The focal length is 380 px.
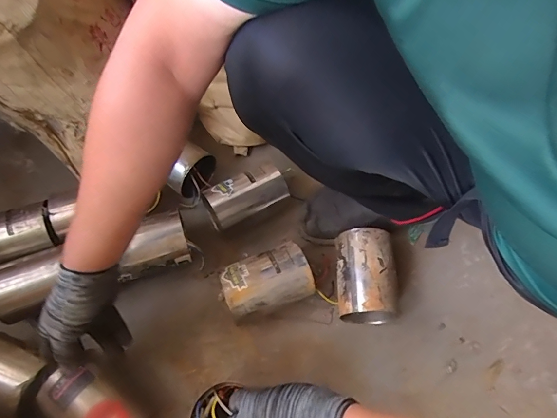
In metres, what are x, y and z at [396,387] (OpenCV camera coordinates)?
(0.173, 0.263, 0.565)

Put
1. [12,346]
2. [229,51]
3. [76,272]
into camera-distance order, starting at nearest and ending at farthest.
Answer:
[229,51], [76,272], [12,346]

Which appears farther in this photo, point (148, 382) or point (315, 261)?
point (315, 261)

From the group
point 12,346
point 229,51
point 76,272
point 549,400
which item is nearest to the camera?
point 229,51

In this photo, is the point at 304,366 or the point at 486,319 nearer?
the point at 304,366

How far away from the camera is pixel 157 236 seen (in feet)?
1.943

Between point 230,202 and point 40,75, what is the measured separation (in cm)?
32.2

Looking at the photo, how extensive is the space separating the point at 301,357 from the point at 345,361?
66mm

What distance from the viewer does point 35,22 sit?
457mm

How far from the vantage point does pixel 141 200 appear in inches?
16.31

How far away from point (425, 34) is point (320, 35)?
8.1 cm

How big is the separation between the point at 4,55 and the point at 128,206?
0.906 feet

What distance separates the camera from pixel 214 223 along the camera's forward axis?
0.672m

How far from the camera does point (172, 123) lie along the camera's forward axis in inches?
14.94

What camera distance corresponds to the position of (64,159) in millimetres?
647

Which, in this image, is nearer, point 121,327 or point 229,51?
point 229,51

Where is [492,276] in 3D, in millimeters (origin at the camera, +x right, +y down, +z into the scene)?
(367, 117, 667)

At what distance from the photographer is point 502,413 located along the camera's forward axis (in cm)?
57.1

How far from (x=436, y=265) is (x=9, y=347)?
669 millimetres

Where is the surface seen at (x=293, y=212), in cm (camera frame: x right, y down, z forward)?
(2.7, 0.6, 70.1)

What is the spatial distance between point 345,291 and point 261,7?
1.393 ft

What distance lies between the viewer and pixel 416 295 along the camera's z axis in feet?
2.130

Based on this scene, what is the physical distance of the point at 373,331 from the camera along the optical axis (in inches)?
24.28
